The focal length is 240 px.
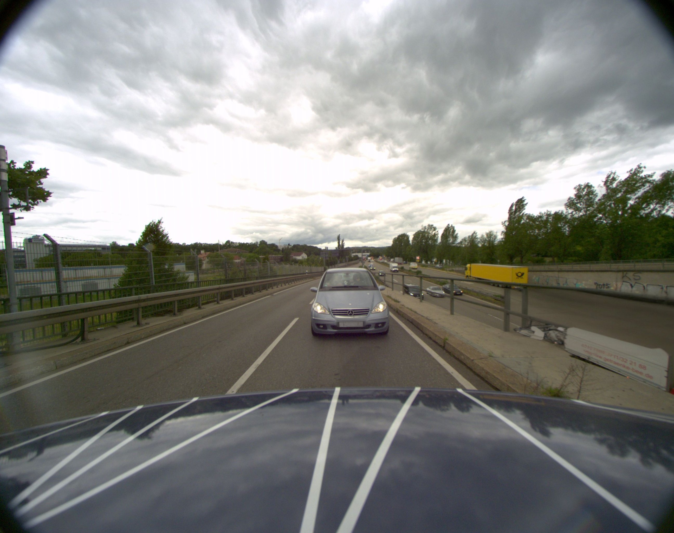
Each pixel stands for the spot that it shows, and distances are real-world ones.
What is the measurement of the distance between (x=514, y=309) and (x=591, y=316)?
5.28 m

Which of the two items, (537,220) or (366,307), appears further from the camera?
(537,220)

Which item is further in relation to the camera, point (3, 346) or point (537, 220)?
point (537, 220)

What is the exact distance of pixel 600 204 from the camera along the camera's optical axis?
4133 cm

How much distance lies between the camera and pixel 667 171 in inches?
1452

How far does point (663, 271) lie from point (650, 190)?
24.6 metres

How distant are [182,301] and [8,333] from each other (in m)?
3.95

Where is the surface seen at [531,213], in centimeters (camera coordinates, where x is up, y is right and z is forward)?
(1341, 4691, 5736)

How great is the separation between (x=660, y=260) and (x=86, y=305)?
191 feet

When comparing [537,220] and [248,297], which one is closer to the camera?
[248,297]

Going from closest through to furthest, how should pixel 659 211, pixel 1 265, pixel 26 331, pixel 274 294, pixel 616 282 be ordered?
pixel 26 331
pixel 1 265
pixel 274 294
pixel 616 282
pixel 659 211

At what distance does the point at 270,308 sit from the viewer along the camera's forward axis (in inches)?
409

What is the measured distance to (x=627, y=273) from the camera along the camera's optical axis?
93.4 feet

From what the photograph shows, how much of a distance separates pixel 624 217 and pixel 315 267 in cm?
5193

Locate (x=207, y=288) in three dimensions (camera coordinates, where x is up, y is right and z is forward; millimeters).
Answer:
(-849, -5868, 10618)

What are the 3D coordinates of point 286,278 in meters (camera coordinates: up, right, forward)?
(-0.87, -4.77, 21.59)

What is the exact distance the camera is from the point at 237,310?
401 inches

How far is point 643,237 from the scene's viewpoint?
124ft

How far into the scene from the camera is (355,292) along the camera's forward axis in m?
5.78

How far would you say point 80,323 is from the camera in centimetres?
473

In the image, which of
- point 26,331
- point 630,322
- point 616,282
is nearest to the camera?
point 26,331

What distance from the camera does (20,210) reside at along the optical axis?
3.99m

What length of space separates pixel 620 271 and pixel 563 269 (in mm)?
8165
